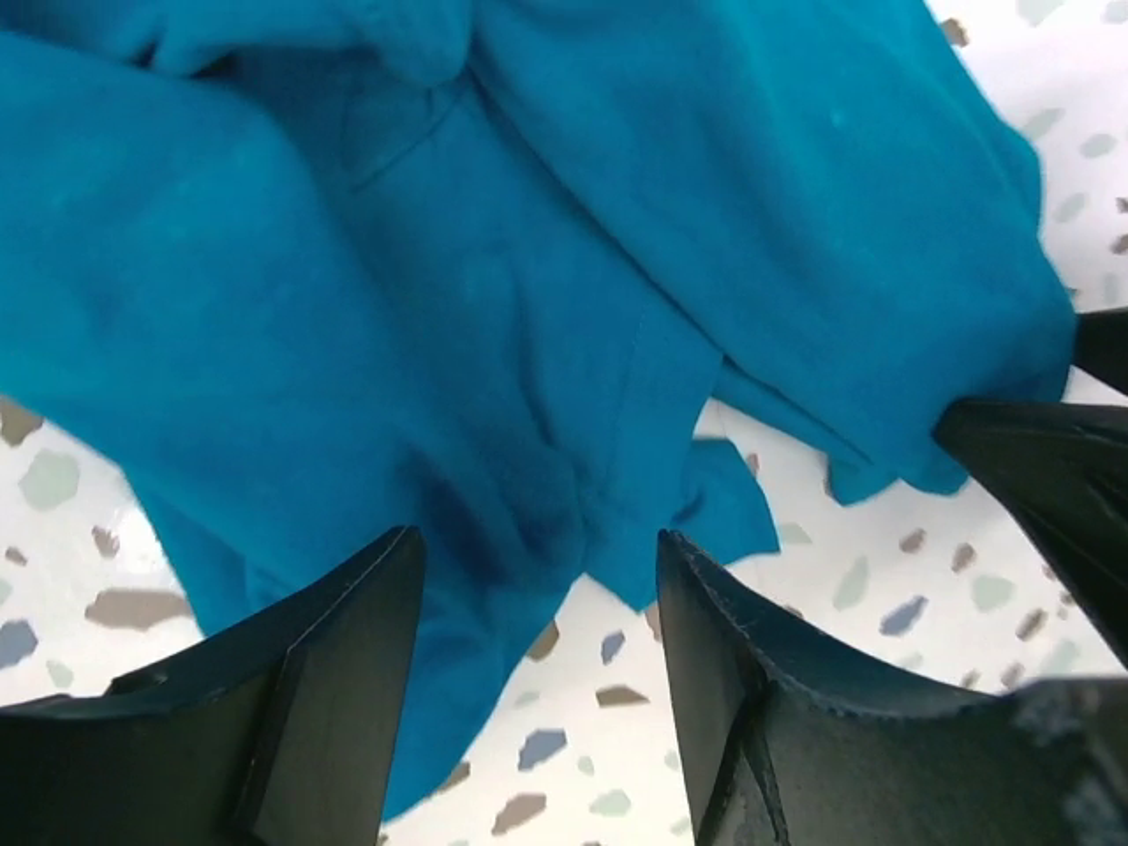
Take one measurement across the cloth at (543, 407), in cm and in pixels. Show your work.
Physical span ≈ 21.1 cm
Edge pixels: (29, 407), (945, 407)
Span in pixels = 945 - 29 = 916 px
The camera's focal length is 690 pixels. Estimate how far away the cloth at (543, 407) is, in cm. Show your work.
Distance = focal length · physical span / span in pixels = 690 · 21.1 / 916 = 15.9 cm
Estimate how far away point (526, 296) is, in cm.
16.9
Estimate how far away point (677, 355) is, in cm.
17.3
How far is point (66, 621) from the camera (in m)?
0.175
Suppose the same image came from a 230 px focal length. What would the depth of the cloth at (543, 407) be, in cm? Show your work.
Distance = focal length · physical span / span in pixels = 230 · 21.1 / 916 = 5.3 cm
